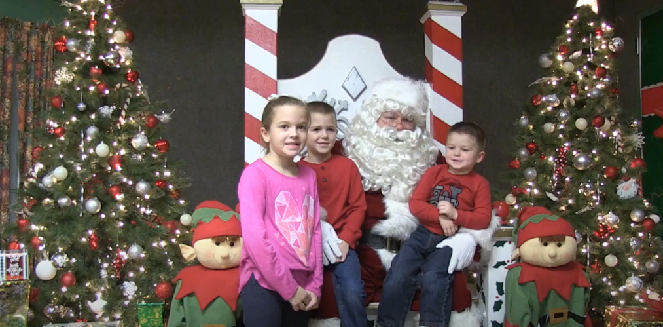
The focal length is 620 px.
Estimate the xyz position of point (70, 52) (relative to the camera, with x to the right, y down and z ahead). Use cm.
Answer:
(-163, -69, 386)

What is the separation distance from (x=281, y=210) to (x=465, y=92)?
14.2 ft

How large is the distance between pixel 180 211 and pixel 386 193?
136 cm

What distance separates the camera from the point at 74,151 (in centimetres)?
381

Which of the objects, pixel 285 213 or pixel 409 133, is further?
pixel 409 133

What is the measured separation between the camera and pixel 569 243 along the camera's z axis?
3.22 meters

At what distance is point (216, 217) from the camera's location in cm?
305

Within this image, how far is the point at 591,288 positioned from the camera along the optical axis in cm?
445

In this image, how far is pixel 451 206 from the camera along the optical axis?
3271 millimetres

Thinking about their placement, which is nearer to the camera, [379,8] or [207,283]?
[207,283]

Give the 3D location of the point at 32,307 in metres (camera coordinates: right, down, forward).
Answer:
(-1.80, 0.86, 3.72)

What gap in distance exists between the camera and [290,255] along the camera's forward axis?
2726 mm

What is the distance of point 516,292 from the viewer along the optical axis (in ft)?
10.5

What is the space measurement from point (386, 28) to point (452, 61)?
215cm

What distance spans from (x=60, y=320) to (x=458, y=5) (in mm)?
3389

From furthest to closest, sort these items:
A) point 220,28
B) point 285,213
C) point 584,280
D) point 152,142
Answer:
point 220,28
point 152,142
point 584,280
point 285,213

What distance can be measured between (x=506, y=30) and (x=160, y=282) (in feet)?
15.5

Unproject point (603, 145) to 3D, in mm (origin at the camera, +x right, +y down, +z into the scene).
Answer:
(1989, -134, 4537)

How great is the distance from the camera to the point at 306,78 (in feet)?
14.1

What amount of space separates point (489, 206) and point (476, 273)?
0.43 metres

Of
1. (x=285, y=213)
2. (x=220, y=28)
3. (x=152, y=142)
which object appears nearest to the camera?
(x=285, y=213)

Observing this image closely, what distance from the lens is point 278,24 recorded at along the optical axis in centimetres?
636
